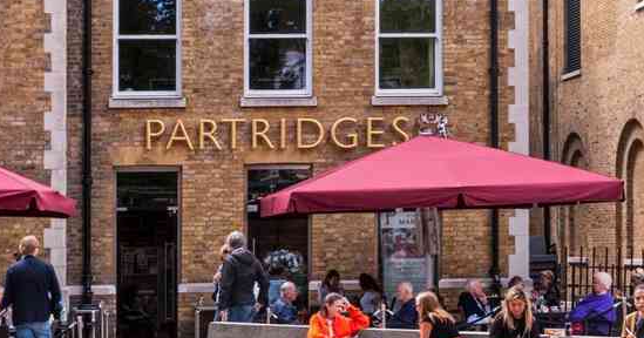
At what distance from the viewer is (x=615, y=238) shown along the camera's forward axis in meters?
34.4

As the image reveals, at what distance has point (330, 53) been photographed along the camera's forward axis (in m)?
23.5

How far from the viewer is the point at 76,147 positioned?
2332 cm

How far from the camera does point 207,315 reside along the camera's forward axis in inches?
915

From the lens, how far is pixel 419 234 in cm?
1856

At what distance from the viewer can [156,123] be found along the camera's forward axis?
23266 mm

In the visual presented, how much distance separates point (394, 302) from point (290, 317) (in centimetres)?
143

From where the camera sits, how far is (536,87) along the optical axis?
39709 millimetres

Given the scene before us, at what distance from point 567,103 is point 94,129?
1720 cm

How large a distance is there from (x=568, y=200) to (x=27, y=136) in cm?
945

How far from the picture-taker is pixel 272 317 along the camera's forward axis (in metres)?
19.0

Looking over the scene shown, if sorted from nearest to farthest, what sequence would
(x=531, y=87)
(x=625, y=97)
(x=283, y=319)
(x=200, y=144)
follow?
(x=283, y=319) < (x=200, y=144) < (x=625, y=97) < (x=531, y=87)

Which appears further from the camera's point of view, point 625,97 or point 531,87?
point 531,87

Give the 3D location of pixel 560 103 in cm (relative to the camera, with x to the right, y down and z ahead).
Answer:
(589, -161, 3818)

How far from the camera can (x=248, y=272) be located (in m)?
18.2

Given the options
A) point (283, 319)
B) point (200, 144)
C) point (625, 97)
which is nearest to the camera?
point (283, 319)

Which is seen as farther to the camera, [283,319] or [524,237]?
[524,237]

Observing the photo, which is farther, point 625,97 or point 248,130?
point 625,97

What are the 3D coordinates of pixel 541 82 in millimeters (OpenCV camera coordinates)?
(5590, -2197, 39303)

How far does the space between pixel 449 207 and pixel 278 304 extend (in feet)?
12.0

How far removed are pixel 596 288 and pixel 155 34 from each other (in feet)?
30.3

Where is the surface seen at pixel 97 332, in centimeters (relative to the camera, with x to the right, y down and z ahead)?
(-338, 247, 2323)

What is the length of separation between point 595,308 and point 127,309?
30.4 ft
